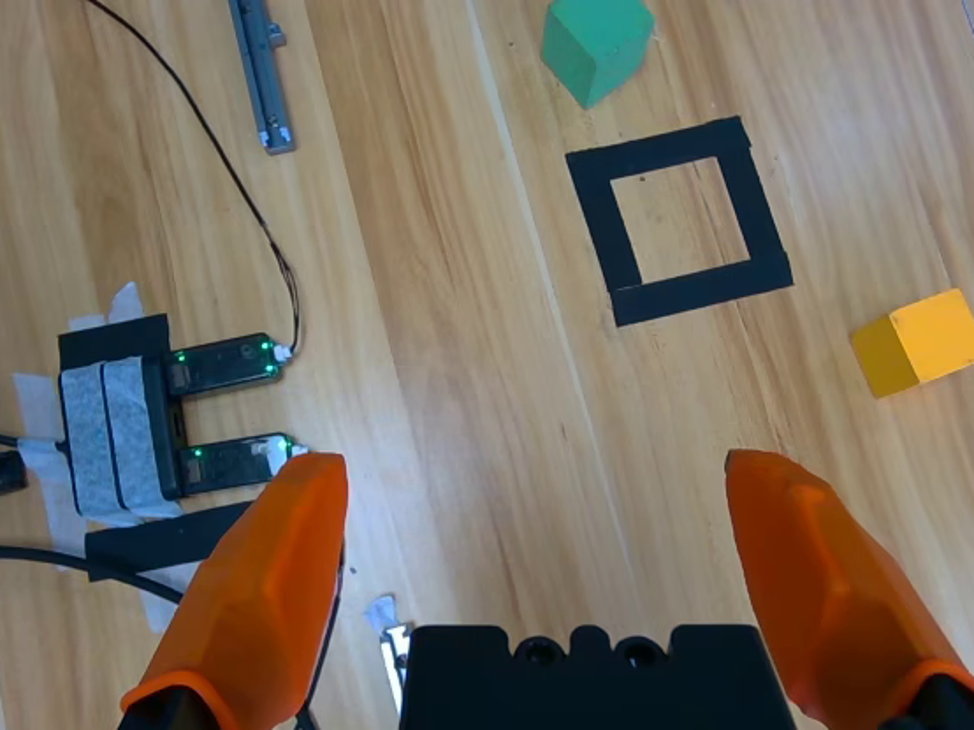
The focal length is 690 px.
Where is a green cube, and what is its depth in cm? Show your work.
Pixel: (595, 39)
Edge pixels: (542, 53), (644, 53)
Span in the image = 644 - 542 = 102 px
Actual span ≈ 5.5 cm
Depth = focal length * actual span / span in the image = 690 * 5.5 / 102 = 37.2 cm
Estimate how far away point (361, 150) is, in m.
0.374
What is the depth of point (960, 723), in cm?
8.4
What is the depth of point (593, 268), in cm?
37.2
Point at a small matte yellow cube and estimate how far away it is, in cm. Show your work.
Pixel: (923, 342)
Edge pixels: (904, 306), (932, 379)
Span in the image = sqrt((932 - 904)^2 + (379 - 306)^2) = 78 px
Actual span ≈ 3.8 cm
Depth = focal length * actual span / span in the image = 690 * 3.8 / 78 = 33.6 cm
